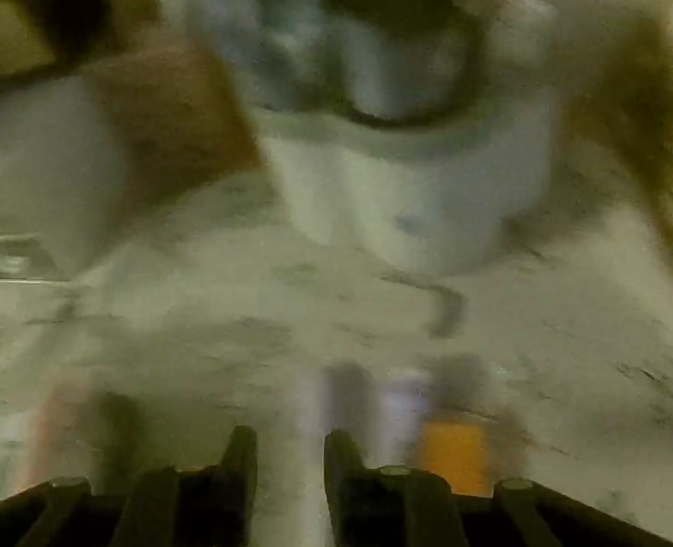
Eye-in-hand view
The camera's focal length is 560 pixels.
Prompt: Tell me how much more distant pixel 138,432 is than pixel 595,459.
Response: 5.0 centimetres

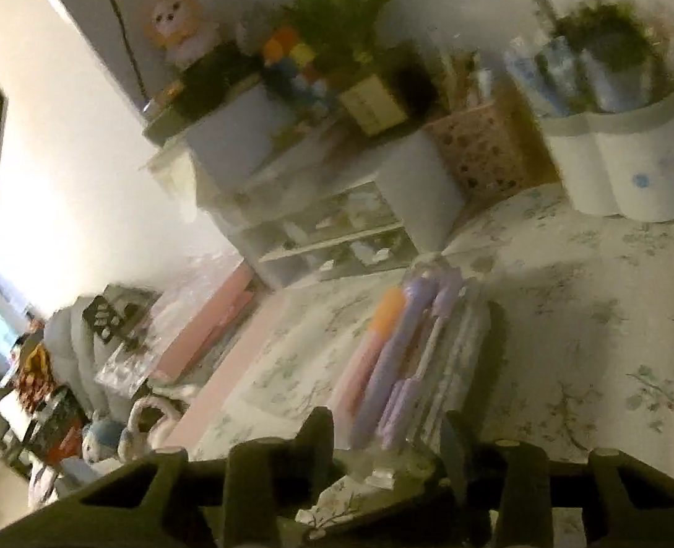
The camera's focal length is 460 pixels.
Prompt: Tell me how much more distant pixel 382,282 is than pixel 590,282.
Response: 15.5 centimetres

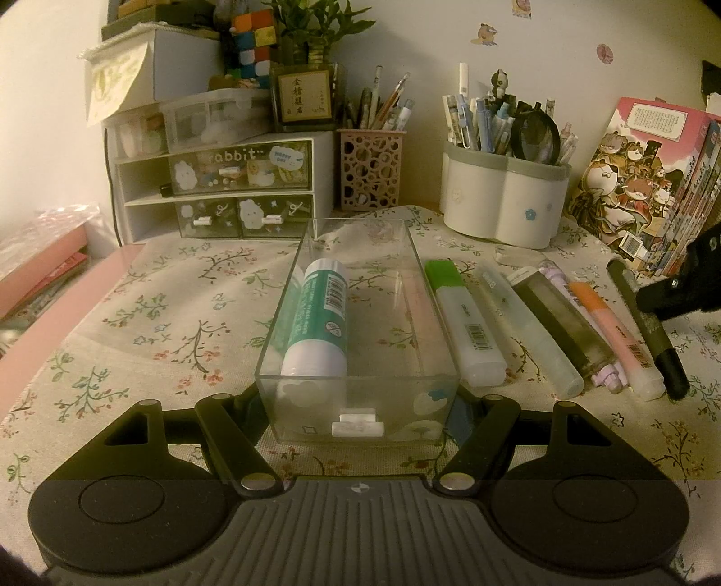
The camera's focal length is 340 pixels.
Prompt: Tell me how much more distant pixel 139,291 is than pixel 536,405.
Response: 7.7 centimetres

